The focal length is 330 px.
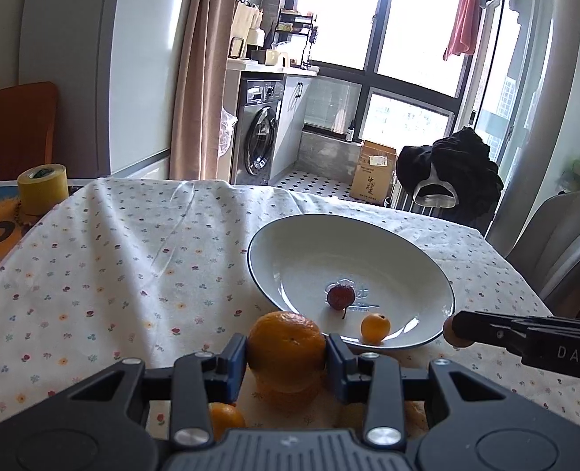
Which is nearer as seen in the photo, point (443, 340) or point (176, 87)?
point (443, 340)

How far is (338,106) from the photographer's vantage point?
2.77 metres

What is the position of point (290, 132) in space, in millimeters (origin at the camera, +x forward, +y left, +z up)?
(2491, -2, 811)

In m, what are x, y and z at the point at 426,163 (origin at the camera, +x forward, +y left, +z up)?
(1.195, -0.533, 0.292)

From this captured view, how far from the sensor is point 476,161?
1113mm

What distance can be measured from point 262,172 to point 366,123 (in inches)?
47.10

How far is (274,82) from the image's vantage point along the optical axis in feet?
6.09

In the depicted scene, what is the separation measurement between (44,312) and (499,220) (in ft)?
4.95

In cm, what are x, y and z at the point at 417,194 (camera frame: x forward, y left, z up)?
(122.7, -50.2, 16.9)

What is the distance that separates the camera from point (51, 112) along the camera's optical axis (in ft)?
2.42

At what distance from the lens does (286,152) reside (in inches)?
100.91

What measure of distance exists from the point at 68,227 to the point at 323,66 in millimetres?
2768

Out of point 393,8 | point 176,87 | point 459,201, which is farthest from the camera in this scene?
point 393,8

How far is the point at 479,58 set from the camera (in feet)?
6.16

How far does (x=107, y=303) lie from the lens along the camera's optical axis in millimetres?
256

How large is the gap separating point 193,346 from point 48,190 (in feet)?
1.07

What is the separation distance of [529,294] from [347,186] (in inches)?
97.50

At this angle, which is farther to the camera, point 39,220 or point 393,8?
point 393,8

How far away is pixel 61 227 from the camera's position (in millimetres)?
332

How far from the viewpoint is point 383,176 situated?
8.100 ft

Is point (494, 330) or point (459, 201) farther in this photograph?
point (459, 201)

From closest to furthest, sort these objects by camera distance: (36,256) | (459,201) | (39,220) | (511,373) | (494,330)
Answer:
(494,330) < (511,373) < (36,256) < (39,220) < (459,201)

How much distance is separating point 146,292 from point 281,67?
6.382 ft
